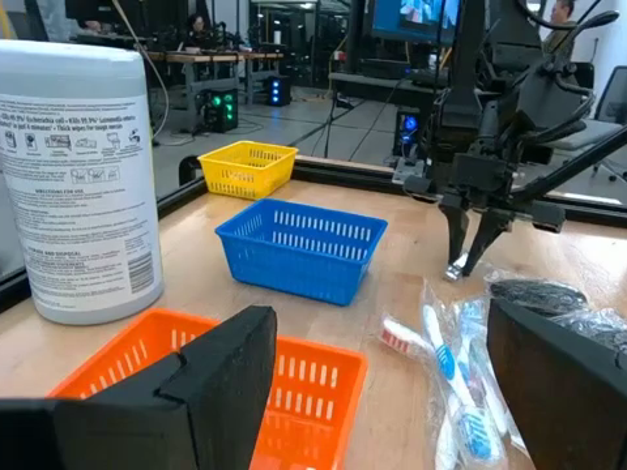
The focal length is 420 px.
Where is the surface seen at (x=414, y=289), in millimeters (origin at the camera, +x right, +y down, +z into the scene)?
(110, 58, 451)

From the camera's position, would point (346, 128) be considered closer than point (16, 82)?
No

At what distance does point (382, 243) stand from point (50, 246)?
0.364 metres

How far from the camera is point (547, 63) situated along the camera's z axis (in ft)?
1.303

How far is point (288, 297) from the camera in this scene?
16.75 inches

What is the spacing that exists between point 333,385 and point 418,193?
313 millimetres

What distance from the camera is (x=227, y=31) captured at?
147.19 inches

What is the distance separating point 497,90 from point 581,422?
1.541 feet

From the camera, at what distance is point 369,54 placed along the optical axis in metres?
1.279

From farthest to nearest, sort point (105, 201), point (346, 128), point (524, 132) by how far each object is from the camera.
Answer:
point (346, 128) → point (524, 132) → point (105, 201)

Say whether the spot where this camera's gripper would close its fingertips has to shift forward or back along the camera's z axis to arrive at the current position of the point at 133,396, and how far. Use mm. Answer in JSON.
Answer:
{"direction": "back", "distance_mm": 47}

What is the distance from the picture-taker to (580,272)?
50.5cm

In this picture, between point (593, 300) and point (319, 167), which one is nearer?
point (593, 300)

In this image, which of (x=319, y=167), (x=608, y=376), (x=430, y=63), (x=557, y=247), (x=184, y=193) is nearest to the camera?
(x=608, y=376)

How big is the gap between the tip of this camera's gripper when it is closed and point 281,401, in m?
0.200

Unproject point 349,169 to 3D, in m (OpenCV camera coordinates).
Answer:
(0.069, -0.125, 0.805)

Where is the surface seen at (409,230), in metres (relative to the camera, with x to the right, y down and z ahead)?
(0.138, -0.007, 0.600)

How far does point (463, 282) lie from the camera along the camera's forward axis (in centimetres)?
46.7

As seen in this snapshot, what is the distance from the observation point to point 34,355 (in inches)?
13.04

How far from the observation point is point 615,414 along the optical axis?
0.192 ft

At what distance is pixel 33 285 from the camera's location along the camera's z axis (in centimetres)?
36.4

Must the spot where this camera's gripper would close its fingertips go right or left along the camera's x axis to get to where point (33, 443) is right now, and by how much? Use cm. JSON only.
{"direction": "left", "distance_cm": 4.2}

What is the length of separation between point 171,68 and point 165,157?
0.892 metres

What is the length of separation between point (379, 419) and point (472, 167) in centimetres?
27.4

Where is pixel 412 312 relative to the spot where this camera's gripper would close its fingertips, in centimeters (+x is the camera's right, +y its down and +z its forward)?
(8.0, 5.6, 30.3)

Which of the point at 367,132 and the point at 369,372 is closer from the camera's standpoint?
the point at 369,372

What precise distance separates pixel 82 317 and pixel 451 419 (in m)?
0.300
